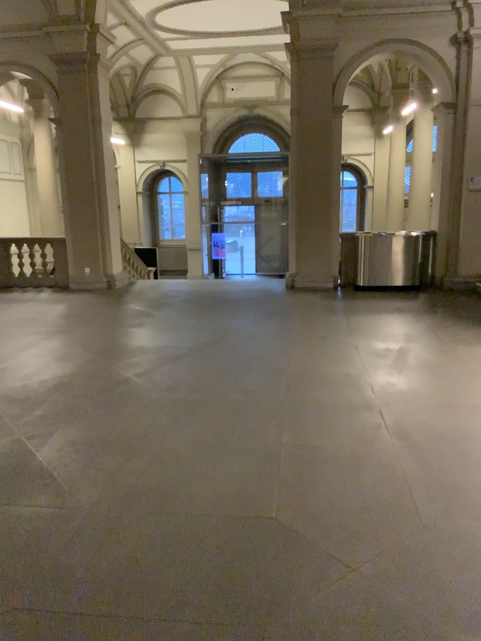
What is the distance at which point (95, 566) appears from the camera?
7.78ft

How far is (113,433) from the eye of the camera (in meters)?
3.75

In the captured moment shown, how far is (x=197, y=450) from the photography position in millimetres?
3479

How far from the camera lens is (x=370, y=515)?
2.70m

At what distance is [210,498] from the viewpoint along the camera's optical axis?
2.90m

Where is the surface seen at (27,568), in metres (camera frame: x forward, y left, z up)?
(2.36, 0.93, -1.12)

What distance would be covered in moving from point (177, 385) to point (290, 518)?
2.22 m

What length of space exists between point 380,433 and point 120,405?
6.59 ft

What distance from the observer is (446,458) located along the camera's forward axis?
129 inches

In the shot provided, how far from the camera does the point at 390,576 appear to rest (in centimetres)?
227

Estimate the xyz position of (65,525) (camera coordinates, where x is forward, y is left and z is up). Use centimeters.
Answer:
(267, 87, -106)

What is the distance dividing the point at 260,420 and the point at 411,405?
3.93 ft

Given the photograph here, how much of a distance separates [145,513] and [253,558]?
2.18 ft

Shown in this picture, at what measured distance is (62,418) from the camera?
13.2 ft

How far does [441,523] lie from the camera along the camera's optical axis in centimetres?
263

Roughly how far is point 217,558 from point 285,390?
2257 mm

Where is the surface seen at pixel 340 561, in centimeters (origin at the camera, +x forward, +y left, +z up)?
(237, -45, -110)
